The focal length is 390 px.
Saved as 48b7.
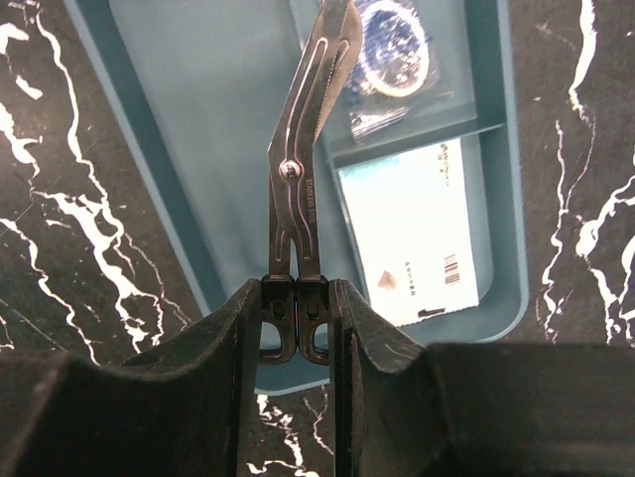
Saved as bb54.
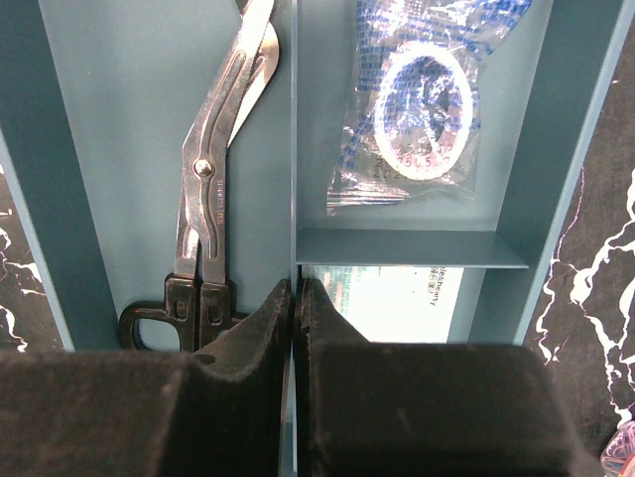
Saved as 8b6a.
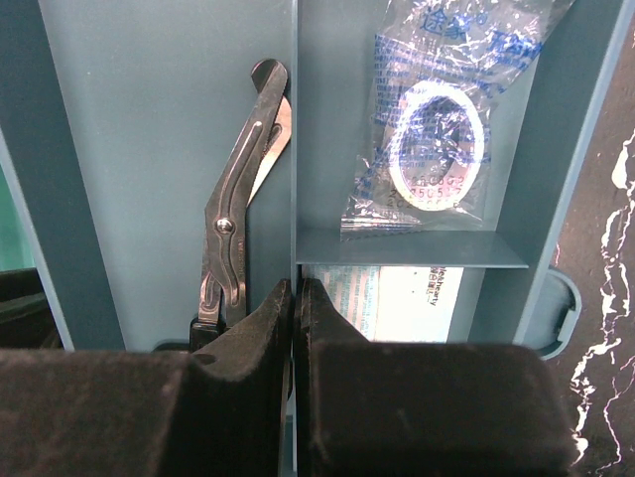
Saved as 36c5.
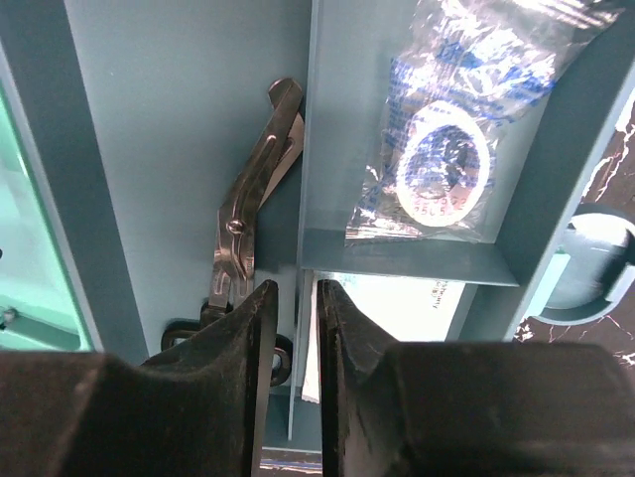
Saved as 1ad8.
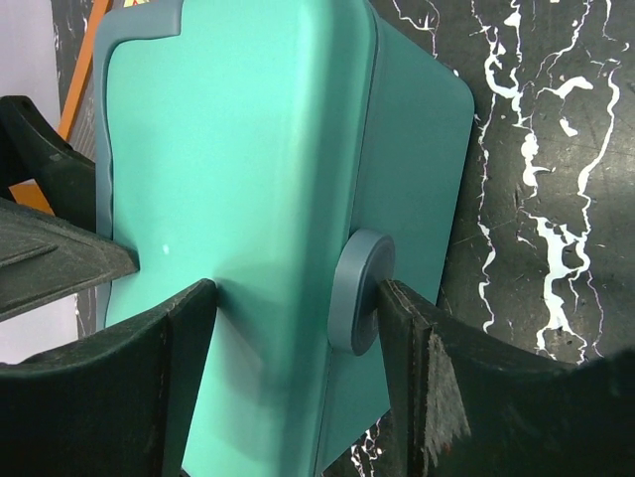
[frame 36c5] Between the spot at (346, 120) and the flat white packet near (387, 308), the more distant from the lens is the flat white packet near (387, 308).
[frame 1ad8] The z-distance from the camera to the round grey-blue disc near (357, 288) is 12.8 cm.
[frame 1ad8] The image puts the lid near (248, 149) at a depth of 13.1 cm.
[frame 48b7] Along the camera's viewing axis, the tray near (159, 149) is 18.4 cm out.
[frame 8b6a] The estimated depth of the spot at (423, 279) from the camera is 15.3 cm.
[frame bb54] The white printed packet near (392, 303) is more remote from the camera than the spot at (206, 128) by 3.8 cm.
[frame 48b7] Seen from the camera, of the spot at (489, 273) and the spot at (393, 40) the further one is the spot at (489, 273).
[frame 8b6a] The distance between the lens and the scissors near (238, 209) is 12.6 cm.
